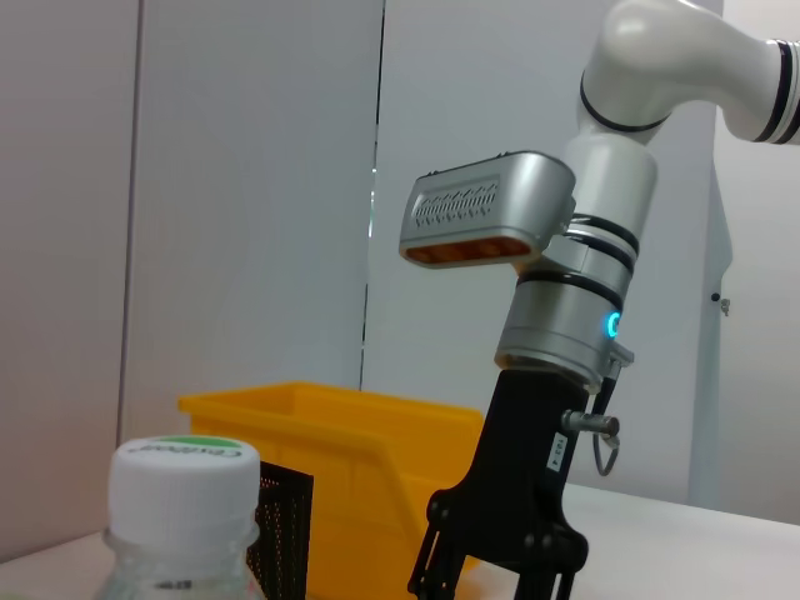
i wonder if the bottle cap @ <181, 490> is wider than 1.7 centimeters
Answer: Yep.
